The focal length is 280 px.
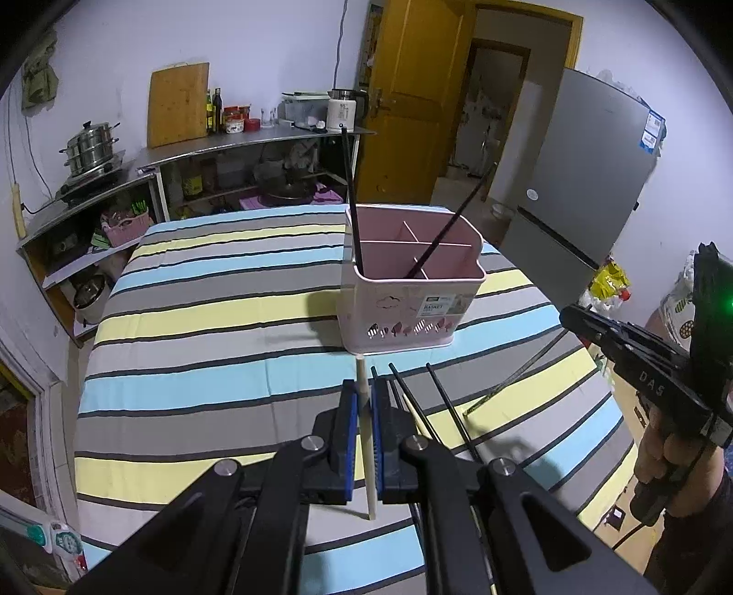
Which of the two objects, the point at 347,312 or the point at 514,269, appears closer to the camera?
the point at 347,312

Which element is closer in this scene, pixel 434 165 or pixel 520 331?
pixel 520 331

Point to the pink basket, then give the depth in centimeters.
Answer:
[412,311], 29.5 centimeters

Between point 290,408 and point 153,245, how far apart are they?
17.10 inches

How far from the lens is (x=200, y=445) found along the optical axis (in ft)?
0.717

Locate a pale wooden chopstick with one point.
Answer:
(365, 426)

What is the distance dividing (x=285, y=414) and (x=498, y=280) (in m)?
0.417

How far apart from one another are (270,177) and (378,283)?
146.3 centimetres

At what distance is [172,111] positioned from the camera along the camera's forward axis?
87.0cm

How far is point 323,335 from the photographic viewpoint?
1.101 ft

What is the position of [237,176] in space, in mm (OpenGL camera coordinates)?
(-689, 765, -1318)

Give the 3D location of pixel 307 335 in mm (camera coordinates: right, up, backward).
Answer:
(-65, -25, -331)

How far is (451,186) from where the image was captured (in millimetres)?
2987

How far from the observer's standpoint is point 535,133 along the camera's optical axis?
200.5 cm

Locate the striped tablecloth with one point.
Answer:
[220,330]

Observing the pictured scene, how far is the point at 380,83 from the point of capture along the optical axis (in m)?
1.182

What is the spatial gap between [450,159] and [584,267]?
9.280 feet

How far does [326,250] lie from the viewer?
17.78 inches

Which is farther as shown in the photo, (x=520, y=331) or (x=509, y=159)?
(x=509, y=159)

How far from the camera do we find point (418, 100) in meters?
1.390
